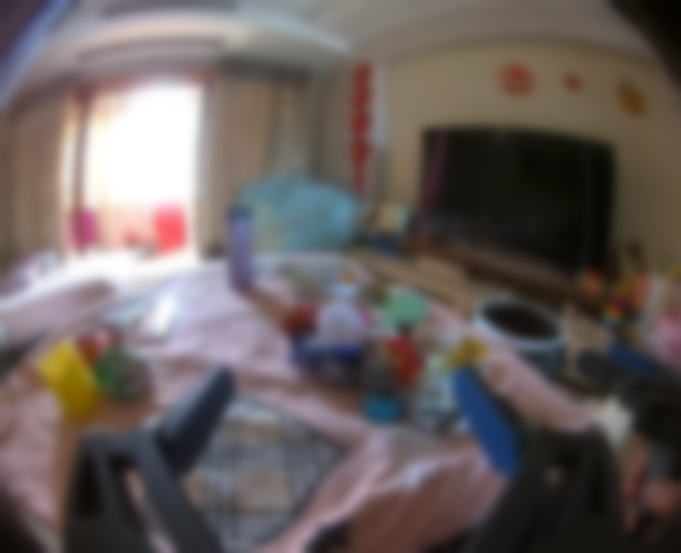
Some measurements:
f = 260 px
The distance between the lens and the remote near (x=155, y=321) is 1.4 ft.
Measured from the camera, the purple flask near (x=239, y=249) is 1.9 ft away.
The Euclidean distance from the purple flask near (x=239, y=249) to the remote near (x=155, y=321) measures 0.8 ft.
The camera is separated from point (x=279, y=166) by 8.0 ft.
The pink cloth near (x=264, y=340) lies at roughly 1.4 ft from the camera.
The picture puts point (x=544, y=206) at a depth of 3.3 ft.
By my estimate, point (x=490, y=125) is 3.9 ft from the camera.
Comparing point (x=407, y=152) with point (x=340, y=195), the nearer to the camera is point (x=407, y=152).
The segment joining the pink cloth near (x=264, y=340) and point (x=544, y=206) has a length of 4.6 ft.
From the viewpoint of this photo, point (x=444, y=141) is 4.4 ft away.
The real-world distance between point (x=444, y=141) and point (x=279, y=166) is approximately 5.6 ft.
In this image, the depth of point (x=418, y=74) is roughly 4.7 ft.
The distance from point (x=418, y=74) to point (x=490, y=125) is 2.5 ft.
